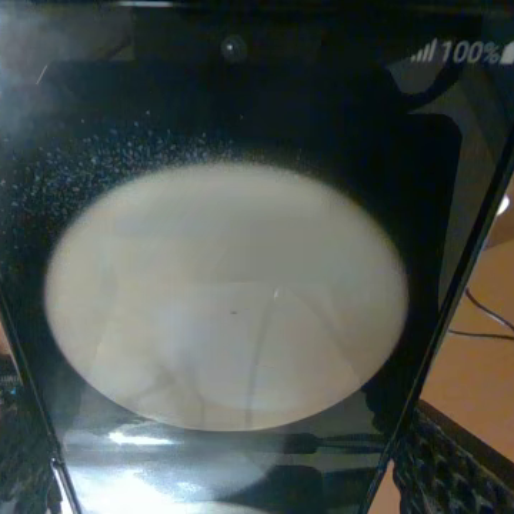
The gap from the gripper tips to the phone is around 58 mm.
